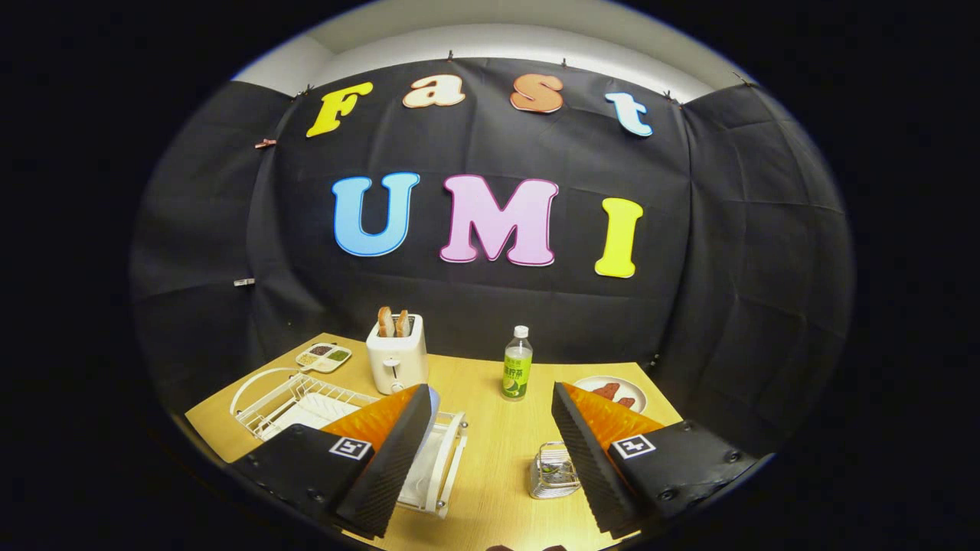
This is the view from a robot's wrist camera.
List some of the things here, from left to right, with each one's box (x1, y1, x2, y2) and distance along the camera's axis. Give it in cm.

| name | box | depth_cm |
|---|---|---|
| blue letter u | [332, 172, 420, 256] | 68.3 |
| white toaster | [366, 314, 428, 395] | 45.1 |
| bread slice | [378, 306, 396, 337] | 52.2 |
| pink letter m | [439, 174, 558, 266] | 69.5 |
| green bottle | [501, 325, 533, 401] | 49.0 |
| white plate | [574, 376, 647, 413] | 52.3 |
| yellow letter i | [595, 197, 643, 278] | 71.9 |

